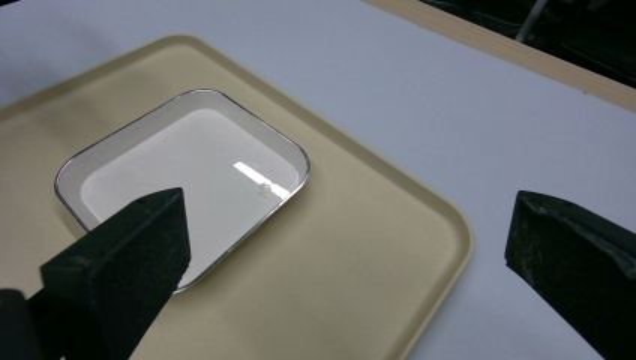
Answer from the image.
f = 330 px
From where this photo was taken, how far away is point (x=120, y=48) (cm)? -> 37.2 centimetres
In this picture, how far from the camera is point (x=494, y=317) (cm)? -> 20.9 centimetres
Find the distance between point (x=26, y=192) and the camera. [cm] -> 25.2 centimetres
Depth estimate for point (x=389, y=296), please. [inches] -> 8.4 inches
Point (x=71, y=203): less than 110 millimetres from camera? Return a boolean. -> false
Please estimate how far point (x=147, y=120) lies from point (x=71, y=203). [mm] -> 94 millimetres
